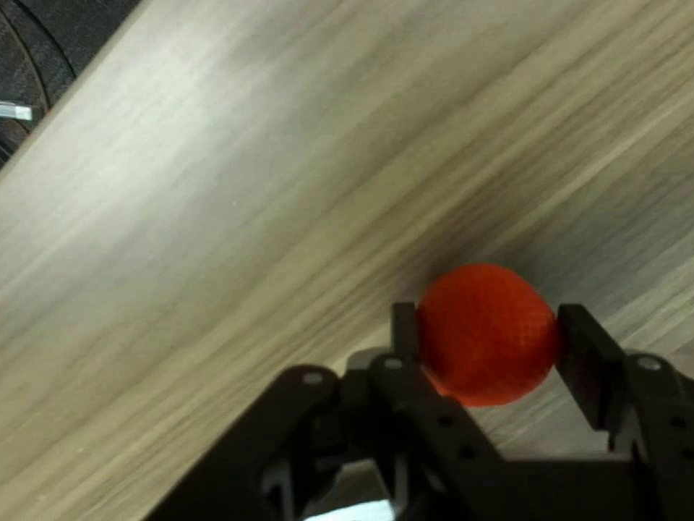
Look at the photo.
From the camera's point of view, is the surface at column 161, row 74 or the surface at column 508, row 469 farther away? surface at column 161, row 74
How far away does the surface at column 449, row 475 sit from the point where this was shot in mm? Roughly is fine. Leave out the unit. 81
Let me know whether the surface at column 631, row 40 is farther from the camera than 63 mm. Yes
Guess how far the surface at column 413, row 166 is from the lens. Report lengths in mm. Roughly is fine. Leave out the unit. 169
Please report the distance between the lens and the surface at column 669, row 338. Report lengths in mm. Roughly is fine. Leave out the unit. 186
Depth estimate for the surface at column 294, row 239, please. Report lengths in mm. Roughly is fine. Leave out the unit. 181
